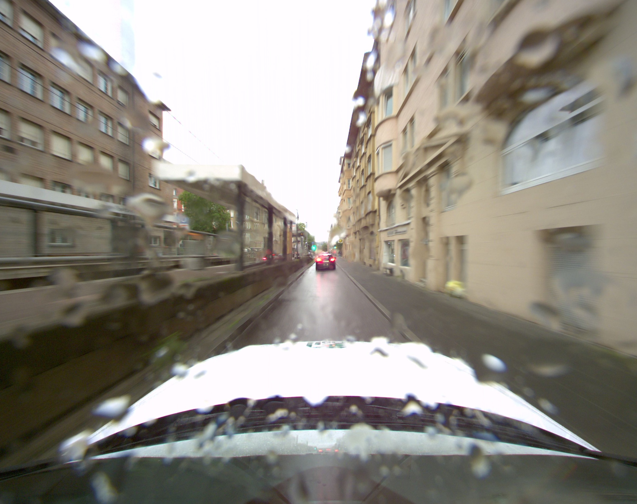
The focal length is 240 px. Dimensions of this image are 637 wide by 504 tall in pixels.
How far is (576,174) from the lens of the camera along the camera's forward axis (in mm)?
3993

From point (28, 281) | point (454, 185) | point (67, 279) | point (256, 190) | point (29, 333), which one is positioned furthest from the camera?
point (67, 279)

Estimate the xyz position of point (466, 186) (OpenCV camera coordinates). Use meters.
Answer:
(4.31, -1.90, 7.17)

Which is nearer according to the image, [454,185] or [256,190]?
[256,190]

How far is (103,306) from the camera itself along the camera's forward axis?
2374mm

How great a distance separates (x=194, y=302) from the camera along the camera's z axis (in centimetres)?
381

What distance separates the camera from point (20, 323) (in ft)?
5.98

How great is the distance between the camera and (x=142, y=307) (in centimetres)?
267

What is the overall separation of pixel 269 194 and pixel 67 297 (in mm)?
6759

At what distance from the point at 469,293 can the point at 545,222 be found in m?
2.99

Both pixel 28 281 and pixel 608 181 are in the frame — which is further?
pixel 28 281

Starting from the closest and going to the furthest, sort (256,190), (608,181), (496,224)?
(608,181) → (496,224) → (256,190)

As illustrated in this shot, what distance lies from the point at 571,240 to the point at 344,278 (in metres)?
10.3

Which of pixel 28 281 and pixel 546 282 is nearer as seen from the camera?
pixel 546 282

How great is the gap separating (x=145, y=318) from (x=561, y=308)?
683 centimetres

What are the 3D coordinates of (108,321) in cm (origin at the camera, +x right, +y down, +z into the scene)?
(-206, 67, 229)

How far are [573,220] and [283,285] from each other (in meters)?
8.77

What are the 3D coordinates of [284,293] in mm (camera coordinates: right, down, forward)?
(-1438, 1594, 8908)

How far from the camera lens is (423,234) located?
10751mm

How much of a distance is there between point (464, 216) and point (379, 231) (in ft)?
36.5

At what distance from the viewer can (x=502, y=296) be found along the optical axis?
18.7 feet

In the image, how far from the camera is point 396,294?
26.9 ft

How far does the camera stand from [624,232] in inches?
133
